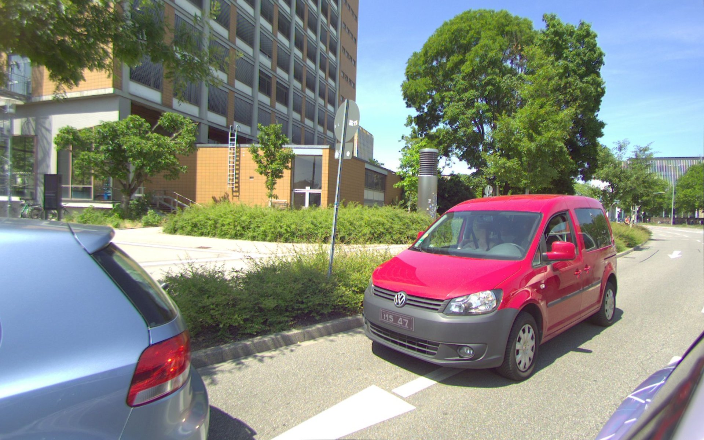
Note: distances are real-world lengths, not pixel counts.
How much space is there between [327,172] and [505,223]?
17241 mm

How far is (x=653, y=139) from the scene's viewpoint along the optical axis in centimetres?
2635

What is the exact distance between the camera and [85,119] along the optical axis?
74.9ft

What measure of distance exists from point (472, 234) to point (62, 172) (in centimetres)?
2818

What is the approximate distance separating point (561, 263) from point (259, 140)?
48.4ft

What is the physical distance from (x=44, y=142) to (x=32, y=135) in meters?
1.42

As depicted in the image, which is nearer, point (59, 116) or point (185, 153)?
point (185, 153)

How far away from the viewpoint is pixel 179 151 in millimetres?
20194

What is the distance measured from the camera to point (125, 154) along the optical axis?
19.1m

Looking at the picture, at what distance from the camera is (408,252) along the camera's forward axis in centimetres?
440

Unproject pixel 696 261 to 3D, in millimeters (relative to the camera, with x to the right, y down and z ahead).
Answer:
(12745, 1607, 13276)

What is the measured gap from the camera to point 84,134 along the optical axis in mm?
19803

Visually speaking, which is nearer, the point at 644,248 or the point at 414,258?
the point at 414,258

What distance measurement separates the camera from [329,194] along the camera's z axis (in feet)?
74.3

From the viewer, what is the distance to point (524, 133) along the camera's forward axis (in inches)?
418

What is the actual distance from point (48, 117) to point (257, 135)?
17.6 meters

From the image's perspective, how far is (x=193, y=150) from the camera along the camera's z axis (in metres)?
20.2

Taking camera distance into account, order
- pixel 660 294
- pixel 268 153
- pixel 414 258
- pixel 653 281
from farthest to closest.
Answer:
1. pixel 268 153
2. pixel 653 281
3. pixel 660 294
4. pixel 414 258

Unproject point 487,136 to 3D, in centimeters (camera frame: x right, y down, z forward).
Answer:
(412, -223, 1066)

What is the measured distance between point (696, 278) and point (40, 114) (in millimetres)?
34114

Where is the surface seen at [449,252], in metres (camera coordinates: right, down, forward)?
(1.14, 0.40, 4.06)

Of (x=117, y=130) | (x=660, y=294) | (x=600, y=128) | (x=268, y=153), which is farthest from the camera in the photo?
(x=600, y=128)

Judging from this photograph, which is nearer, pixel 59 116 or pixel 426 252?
pixel 426 252
